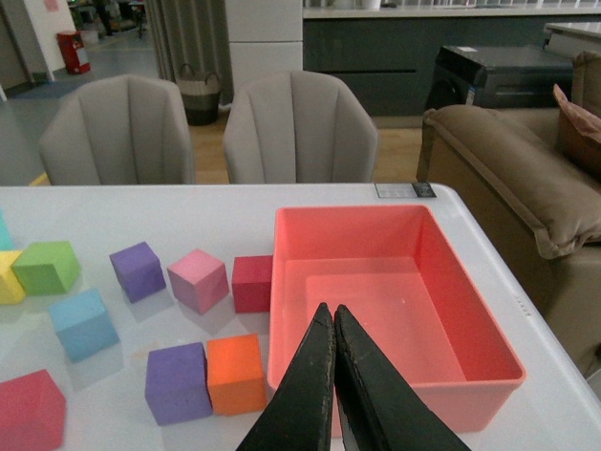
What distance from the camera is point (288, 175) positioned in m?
1.22

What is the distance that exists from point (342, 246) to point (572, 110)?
1038mm

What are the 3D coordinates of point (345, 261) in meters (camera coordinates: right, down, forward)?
(0.076, 0.060, 0.641)

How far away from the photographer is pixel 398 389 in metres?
0.07

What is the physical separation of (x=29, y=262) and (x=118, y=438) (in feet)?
1.01

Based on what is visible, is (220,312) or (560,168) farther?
(560,168)

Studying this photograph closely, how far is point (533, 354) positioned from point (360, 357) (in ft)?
1.72

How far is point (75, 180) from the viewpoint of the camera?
1.14m

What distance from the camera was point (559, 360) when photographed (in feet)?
1.58

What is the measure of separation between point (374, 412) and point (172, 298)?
55.8 cm

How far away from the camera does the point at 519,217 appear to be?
1048 millimetres

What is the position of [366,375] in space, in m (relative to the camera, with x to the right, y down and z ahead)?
(0.013, 0.029, 0.072)

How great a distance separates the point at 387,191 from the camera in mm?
867

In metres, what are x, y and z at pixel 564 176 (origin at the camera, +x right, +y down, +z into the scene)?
(0.713, -0.133, 1.020)

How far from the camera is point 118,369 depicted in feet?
1.54

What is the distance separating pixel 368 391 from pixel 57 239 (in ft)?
2.65

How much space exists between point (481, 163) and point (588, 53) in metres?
0.69

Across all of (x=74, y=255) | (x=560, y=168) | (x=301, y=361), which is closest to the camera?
(x=301, y=361)

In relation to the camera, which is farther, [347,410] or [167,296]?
[167,296]

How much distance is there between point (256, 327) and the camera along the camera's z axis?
526 mm

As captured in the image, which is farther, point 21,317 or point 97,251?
point 97,251

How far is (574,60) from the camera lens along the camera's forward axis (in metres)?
1.49

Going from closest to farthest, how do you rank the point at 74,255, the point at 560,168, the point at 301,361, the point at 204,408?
the point at 301,361, the point at 204,408, the point at 74,255, the point at 560,168
